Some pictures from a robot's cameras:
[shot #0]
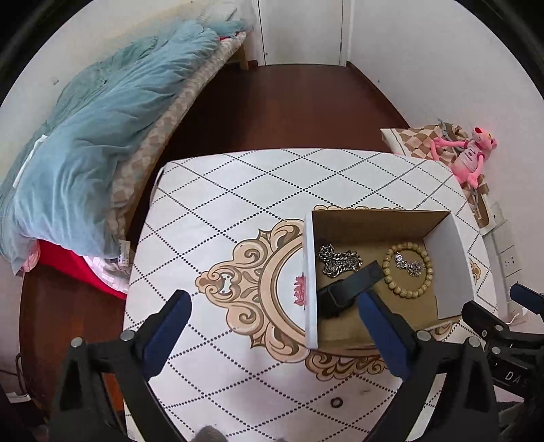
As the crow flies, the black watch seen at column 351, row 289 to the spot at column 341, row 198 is 148 mm.
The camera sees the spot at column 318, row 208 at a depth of 274 mm.
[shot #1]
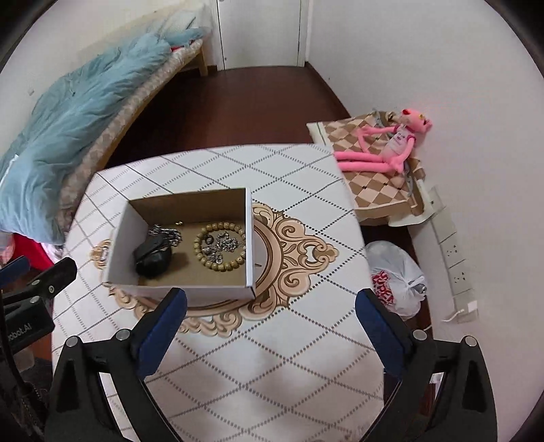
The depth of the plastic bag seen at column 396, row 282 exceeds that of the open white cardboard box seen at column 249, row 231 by 300 mm.
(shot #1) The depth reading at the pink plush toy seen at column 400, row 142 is 562 mm.
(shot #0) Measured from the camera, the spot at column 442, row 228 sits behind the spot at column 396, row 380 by 32 mm.
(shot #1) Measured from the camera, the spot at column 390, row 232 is 743 mm away.
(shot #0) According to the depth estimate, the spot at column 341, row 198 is 279 mm from the camera.
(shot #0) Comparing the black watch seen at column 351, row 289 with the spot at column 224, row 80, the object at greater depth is the spot at column 224, row 80.
